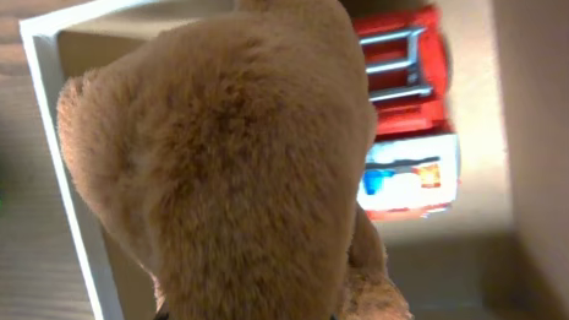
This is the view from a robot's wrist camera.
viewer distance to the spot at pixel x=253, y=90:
0.068m
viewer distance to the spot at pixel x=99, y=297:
0.144m
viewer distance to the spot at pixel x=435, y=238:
0.232m
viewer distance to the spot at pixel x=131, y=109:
0.070m
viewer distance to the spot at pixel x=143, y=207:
0.067m
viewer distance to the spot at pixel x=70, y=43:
0.128m
